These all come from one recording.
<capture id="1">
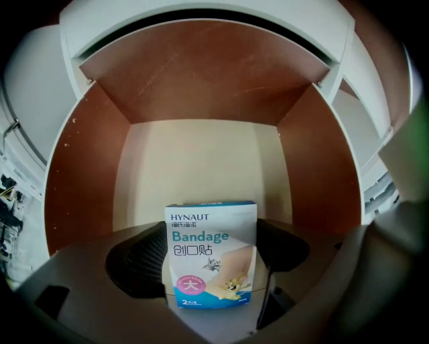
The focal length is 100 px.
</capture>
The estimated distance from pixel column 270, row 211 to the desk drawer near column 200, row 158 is 5 inches.
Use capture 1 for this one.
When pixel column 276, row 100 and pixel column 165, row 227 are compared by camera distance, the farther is pixel column 276, row 100.
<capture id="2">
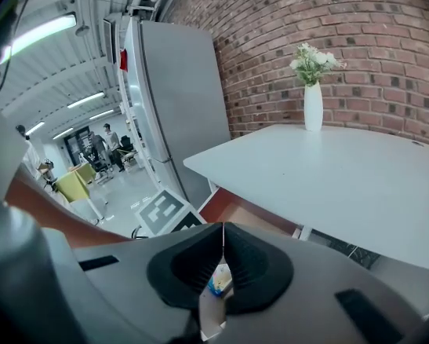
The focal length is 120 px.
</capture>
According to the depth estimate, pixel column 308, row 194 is 5 inches from the camera.
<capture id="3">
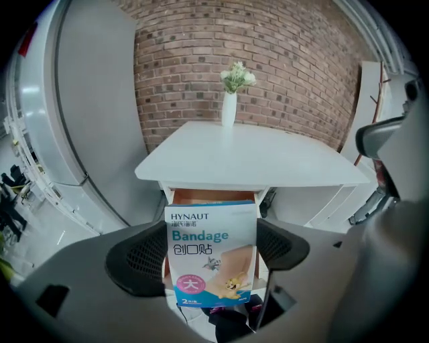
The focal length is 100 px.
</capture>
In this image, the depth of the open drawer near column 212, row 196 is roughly 15 inches.
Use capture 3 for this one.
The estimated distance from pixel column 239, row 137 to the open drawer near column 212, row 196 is 10 inches.
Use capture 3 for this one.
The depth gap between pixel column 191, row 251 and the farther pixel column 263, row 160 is 7 inches.
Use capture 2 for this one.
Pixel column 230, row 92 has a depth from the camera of 30 inches.
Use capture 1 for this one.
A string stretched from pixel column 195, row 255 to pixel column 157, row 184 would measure 4 inches.
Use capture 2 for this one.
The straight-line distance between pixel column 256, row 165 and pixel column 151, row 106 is 23 inches.
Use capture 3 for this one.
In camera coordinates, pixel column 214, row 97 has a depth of 22 inches.
